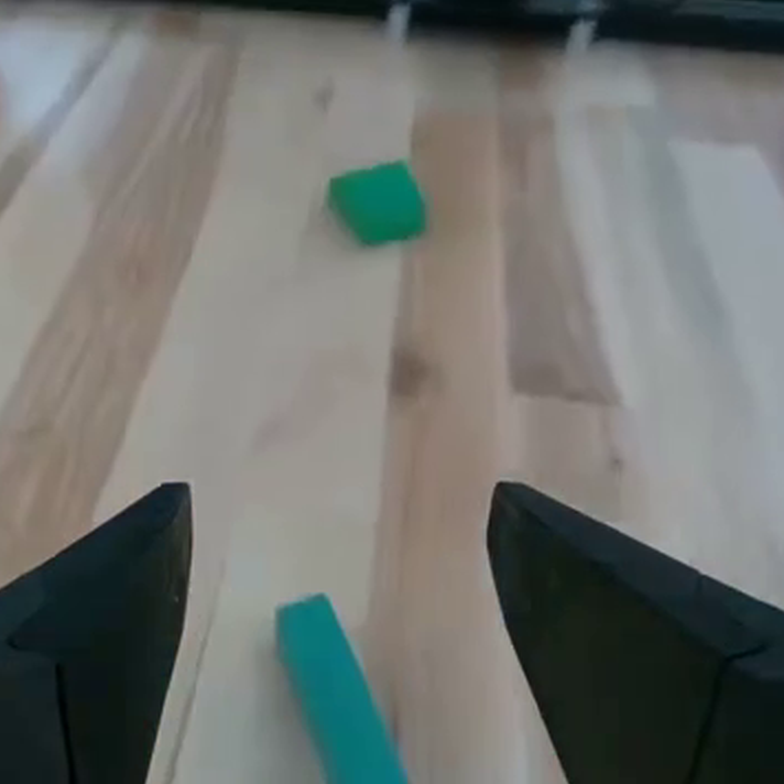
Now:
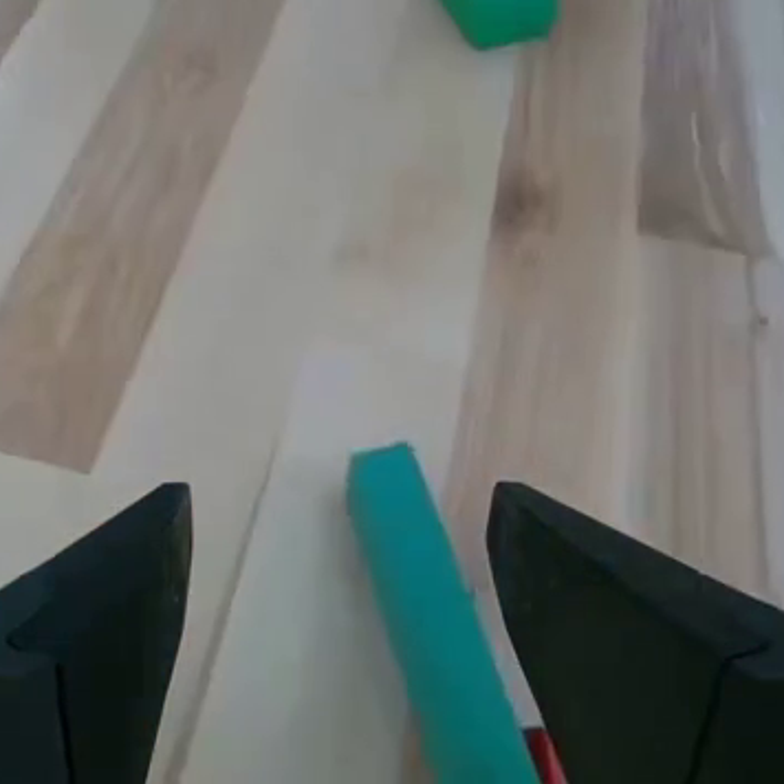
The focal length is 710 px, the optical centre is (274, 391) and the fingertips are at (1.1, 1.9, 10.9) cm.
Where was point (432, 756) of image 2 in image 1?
out of view
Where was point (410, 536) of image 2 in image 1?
[330, 678]
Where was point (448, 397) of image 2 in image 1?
[361, 549]
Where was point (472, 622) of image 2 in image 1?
[389, 751]
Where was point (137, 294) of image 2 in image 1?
[84, 478]
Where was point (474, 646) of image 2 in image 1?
[392, 774]
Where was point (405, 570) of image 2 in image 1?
[328, 710]
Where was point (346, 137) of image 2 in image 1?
[261, 328]
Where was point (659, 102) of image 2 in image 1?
[518, 288]
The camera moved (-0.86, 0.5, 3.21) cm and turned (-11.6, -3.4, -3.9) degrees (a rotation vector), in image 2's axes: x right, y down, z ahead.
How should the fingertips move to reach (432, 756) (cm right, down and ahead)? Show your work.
In image 1: out of view, so can't triangulate
Estimated depth: about 14.1 cm
Right of the camera = (x - centre x) * depth / focal length = (432 - 274) * 14.1 / 710 = 3.1 cm
Down from the camera = (y - centre y) * depth / focal length = (756 - 391) * 14.1 / 710 = 7.2 cm
Offset = (right, down, depth) - fingertips = (3.1, 7.2, 14.1) - (1.1, 1.9, 10.9) = (2.0, 5.3, 3.2) cm
Between the fingers? no
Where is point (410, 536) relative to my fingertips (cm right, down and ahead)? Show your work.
In image 1: (330, 678)
Lens distortion: small
Without the rotation = (330, 678) rotated by (11.6, 3.4, 3.9) degrees = (354, 527)
Shift in x = 354 - 410 = -56 px
Pixels from centre = 354 - 274 = 80 px
Depth = (focal length * move right - pixels from centre * move ahead) / shift = (710 * (-0.86) - 80 * 3.21) / (-56) = (-610.6 - 256.8) / (-56) = -867.4 / (-56) = 15.5 cm
Right of the camera = (x - centre x) * depth / focal length = (410 - 274) * 15.5 / 710 = 3.0 cm
Down from the camera = (y - centre y) * depth / focal length = (536 - 391) * 15.5 / 710 = 3.2 cm
Offset = (right, down, depth) - fingertips = (3.0, 3.2, 15.5) - (1.1, 1.9, 10.9) = (1.9, 1.3, 4.6) cm
Between the fingers? no
